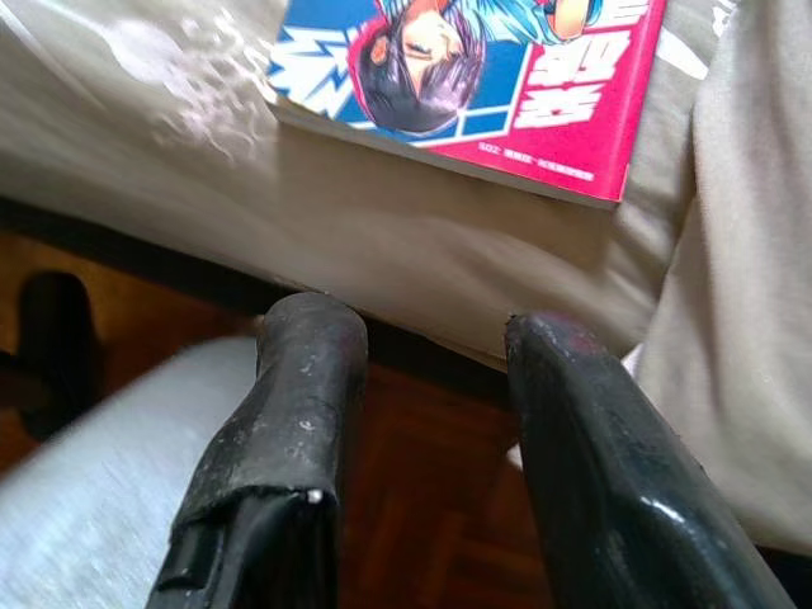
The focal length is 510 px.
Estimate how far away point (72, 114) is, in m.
0.237
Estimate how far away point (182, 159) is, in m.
0.242
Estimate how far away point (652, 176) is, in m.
0.224
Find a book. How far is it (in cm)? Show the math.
Pixel: (520, 94)
Endpoints: (282, 24), (641, 105)
Size in the image = sqrt((641 - 282)^2 + (105 - 24)^2) = 368 px
Physical size ≈ 15.5 cm
Distance from the camera = focal length * physical size / size in the image = 510 * 15.5 / 368 = 21.5 cm
